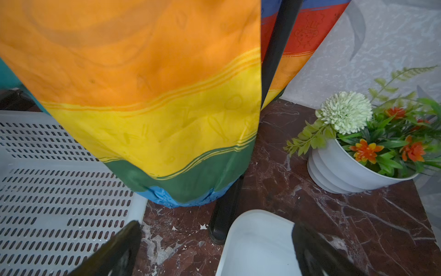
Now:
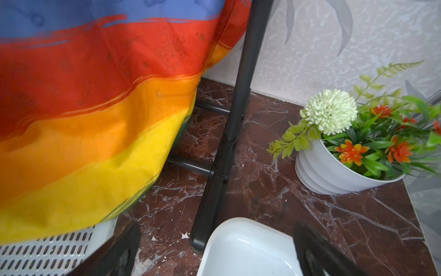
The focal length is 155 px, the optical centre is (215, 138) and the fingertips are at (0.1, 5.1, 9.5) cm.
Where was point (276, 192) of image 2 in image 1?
[289, 189]
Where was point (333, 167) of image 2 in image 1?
[347, 165]
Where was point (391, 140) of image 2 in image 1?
[406, 139]
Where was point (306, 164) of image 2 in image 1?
[320, 162]
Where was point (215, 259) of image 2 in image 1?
[234, 249]
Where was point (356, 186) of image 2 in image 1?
[369, 183]
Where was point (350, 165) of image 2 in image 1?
[365, 163]
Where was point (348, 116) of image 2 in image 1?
[363, 116]
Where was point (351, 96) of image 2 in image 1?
[366, 98]
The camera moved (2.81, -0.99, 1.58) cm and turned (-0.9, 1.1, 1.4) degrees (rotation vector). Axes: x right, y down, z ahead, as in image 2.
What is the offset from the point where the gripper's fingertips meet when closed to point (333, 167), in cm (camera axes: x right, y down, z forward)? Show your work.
Same point in image 1: (347, 165)
Lens distortion: small
Without the rotation = (347, 165) rotated by (0.9, -1.1, -1.4) degrees = (342, 159)
Disparity in x = 342 - 333 = 9 px, too small to triangulate
Depth by eye ~ 22.8 cm
Right of the camera ~ 17.4 cm
Down from the camera ~ 4.0 cm
Offset = (right, down, depth) - fingertips = (17.4, 4.0, 22.8) - (0.1, 5.1, 9.5) = (17.3, -1.1, 13.3) cm
Is that point where the fingertips would close? no
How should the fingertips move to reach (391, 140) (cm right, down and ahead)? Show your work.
Same point in image 1: (406, 139)
Lens distortion: small
Without the rotation = (406, 139) rotated by (0.9, -1.1, -1.4) degrees = (399, 132)
Disparity in x = 399 - 391 = 8 px, too small to triangulate
Depth by eye ~ 19.7 cm
Right of the camera = (x - centre x) * depth / focal length = (391 - 215) * 19.7 / 155 = 22.4 cm
Down from the camera = (y - centre y) * depth / focal length = (140 - 138) * 19.7 / 155 = 0.3 cm
Offset = (right, down, depth) - fingertips = (22.4, 0.3, 19.7) - (0.1, 5.1, 9.5) = (22.3, -4.8, 10.2) cm
Is that point where the fingertips would close? no
